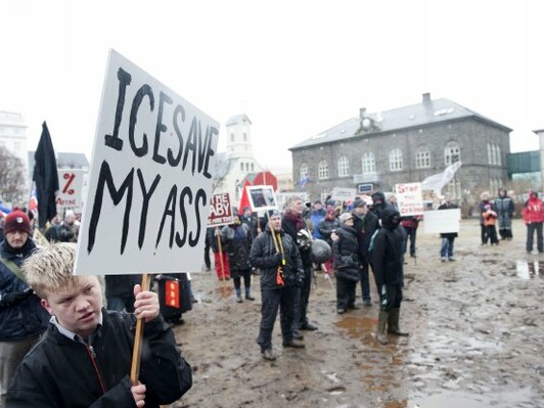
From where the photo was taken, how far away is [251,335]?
268 inches

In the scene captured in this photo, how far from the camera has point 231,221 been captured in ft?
32.8

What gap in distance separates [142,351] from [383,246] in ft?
15.7

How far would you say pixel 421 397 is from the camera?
14.3 feet

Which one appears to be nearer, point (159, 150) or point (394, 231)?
point (159, 150)

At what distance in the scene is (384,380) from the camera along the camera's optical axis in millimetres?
4823

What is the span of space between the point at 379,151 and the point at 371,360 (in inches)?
1958

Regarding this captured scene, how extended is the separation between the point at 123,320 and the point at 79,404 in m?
0.43

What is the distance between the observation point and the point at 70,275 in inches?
75.9

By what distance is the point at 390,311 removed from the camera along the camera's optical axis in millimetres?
6383

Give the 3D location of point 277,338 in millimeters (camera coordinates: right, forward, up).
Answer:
(87, 6565, -2108)

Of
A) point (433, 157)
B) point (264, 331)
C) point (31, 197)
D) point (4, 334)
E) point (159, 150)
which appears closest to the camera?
point (159, 150)

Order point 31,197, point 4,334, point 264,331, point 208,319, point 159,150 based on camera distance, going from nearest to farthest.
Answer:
point 159,150, point 4,334, point 264,331, point 208,319, point 31,197

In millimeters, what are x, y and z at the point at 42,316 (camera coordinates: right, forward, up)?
(-2185, 3963, -1071)

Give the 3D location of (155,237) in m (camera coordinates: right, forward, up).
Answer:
(-0.60, 2.16, -0.17)

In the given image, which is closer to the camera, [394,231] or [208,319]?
[394,231]

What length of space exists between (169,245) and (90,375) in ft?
2.34

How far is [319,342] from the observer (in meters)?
6.35

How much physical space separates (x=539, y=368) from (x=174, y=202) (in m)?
4.87

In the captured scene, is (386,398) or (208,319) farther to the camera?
(208,319)

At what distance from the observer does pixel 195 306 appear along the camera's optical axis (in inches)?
365

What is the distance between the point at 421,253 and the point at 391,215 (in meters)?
10.1

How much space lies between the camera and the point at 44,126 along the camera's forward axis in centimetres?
679
